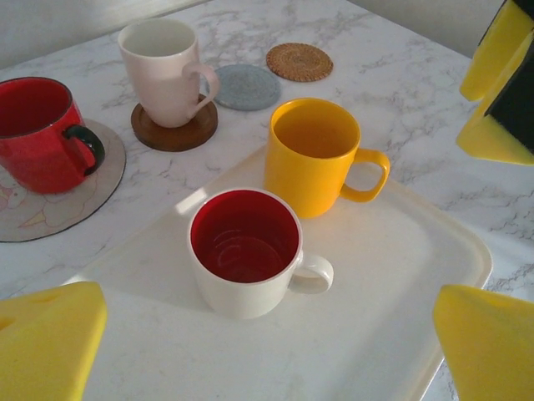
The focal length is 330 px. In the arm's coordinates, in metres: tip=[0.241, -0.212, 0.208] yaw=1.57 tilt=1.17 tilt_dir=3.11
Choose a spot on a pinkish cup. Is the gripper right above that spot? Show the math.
Pinkish cup: at (163, 71)
Where the gripper would land: (249, 391)
Offset right in the picture: about -0.103 m
Offset up in the picture: about 0.267 m
Picture right, in the arm's axes = (cos(yaw), sin(yaw)) = (cos(1.57), sin(1.57)) = (0.001, 1.000)
Picture up, in the arm's axes = (-sin(yaw), cos(yaw)) = (-1.000, 0.001)
Move = offset right * picture right + offset up * picture up = -0.103 * (0.001, 1.000) + 0.267 * (-1.000, 0.001) = (-0.267, -0.103) m
New position = tip + move = (0.241, -0.212) + (-0.267, -0.103) = (-0.026, -0.315) m
Distance to move = sqrt((-0.267)^2 + (-0.103)^2) = 0.286 m
Lined up (within 0.02 m)? 0.286 >= 0.02, so no
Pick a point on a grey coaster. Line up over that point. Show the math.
Grey coaster: at (246, 86)
Where the gripper would land: (249, 391)
Offset right in the picture: about -0.022 m
Offset up in the picture: about 0.382 m
Picture right, in the arm's axes = (cos(yaw), sin(yaw)) = (cos(1.57), sin(1.57)) = (0.001, 1.000)
Picture up, in the arm's axes = (-sin(yaw), cos(yaw)) = (-1.000, 0.001)
Move = offset right * picture right + offset up * picture up = -0.022 * (0.001, 1.000) + 0.382 * (-1.000, 0.001) = (-0.382, -0.022) m
New position = tip + move = (0.241, -0.212) + (-0.382, -0.022) = (-0.141, -0.234) m
Distance to move = sqrt((-0.382)^2 + (-0.022)^2) = 0.383 m
Lined up already (within 0.02 m)? 0.383 >= 0.02, so no
